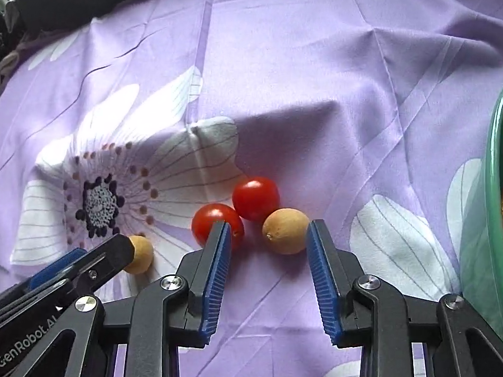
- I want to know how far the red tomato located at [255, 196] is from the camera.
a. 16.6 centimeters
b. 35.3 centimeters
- a. 16.6 centimeters
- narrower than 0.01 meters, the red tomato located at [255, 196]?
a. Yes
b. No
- b. No
